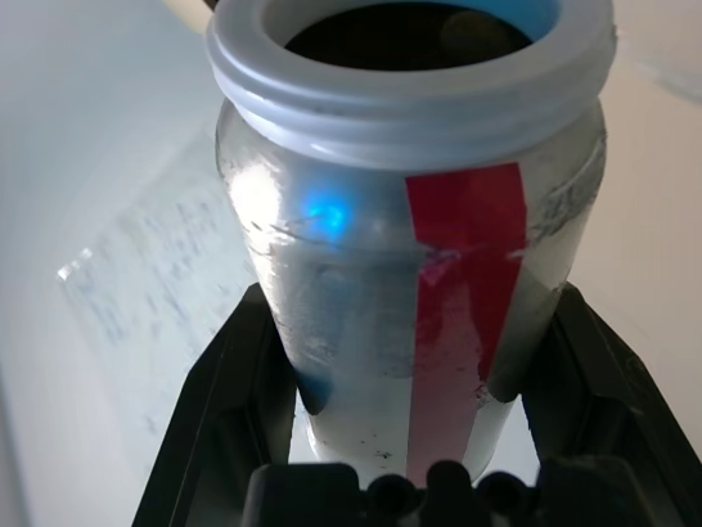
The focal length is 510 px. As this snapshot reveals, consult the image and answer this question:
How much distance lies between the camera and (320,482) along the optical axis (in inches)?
2.41

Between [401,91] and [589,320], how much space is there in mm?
63

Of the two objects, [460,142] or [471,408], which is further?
[471,408]

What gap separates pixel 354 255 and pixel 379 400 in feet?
0.110

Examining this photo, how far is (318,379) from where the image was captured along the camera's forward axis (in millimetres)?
87

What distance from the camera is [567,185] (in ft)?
0.198

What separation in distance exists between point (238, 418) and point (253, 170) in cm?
4.0

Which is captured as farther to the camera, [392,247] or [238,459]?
[238,459]

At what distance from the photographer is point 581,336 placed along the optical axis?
8.8 centimetres

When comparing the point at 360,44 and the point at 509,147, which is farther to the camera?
the point at 360,44

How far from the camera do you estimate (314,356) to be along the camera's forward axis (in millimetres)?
81

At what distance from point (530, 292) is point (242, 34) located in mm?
50

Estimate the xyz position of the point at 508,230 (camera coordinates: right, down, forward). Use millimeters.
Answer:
(19, -4, 59)

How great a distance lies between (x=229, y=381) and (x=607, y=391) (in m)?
0.060

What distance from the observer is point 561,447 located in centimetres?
8.5

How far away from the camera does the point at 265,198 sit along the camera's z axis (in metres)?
0.063

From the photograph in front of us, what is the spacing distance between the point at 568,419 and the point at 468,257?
0.041 meters

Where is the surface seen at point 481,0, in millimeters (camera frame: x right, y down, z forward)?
(19, -39, 74)

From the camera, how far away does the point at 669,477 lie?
66mm

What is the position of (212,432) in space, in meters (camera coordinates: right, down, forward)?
(-0.020, 0.025, 0.076)

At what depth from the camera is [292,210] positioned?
2.39 inches
